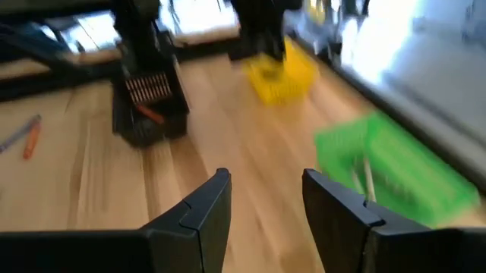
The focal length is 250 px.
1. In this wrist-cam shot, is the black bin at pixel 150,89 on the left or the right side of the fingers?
left
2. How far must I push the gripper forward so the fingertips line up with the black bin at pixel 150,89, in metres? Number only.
0.382
